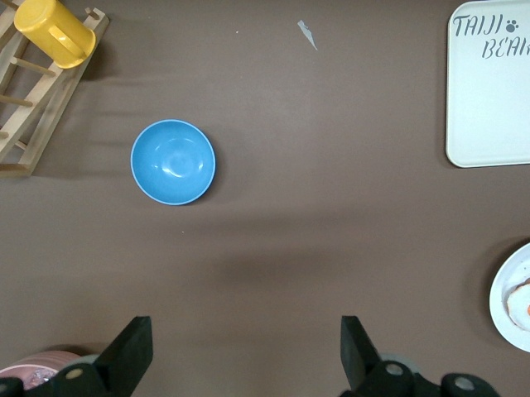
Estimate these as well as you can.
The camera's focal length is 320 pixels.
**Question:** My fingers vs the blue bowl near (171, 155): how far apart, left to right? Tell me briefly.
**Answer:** Close to 151mm left.

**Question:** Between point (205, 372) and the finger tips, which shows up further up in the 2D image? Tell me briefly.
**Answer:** The finger tips are further up in the 2D image.

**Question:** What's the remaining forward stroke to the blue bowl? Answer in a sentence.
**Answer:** I'd say 383mm.

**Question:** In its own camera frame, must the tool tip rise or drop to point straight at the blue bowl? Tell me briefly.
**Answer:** Up, as the camera sees it.

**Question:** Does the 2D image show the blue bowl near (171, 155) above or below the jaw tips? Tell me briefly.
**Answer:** The blue bowl near (171, 155) appears above the jaw tips in the 2D image.

